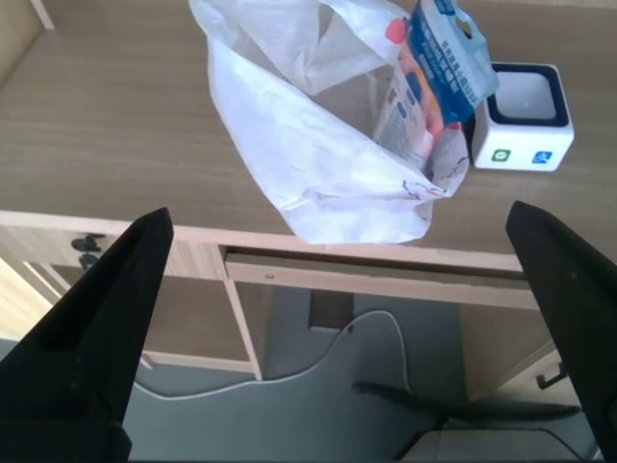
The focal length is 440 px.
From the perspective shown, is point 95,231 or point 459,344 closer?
point 95,231

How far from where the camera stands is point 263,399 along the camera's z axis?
3.302 ft

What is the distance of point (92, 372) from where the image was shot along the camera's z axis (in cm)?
8.1

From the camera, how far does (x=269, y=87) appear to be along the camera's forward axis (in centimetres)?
33.6

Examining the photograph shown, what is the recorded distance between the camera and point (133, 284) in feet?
0.33

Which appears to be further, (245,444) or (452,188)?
(245,444)

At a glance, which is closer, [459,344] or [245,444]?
[245,444]

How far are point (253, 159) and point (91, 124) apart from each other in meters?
0.27

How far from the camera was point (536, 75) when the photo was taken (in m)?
0.49

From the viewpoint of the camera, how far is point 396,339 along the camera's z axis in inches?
43.23

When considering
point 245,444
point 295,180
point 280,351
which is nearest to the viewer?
point 295,180

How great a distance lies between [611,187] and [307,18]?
38.0 cm

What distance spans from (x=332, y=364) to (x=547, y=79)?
2.543 ft

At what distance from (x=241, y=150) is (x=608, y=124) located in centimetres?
45.9

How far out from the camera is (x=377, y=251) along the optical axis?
17.64 inches

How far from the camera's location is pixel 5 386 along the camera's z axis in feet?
0.23

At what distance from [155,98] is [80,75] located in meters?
0.11

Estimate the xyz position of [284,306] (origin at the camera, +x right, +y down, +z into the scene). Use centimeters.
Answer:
(-6.8, 19.5, 114.2)

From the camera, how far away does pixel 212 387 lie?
1017mm

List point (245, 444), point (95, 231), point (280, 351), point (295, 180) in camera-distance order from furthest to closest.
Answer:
point (280, 351) → point (245, 444) → point (95, 231) → point (295, 180)

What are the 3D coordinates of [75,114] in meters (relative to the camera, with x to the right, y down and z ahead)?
(-0.285, -0.142, 0.525)

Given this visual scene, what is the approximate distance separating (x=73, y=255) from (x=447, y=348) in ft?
2.89

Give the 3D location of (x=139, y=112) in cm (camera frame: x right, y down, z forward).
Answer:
(-20.8, -14.4, 53.1)
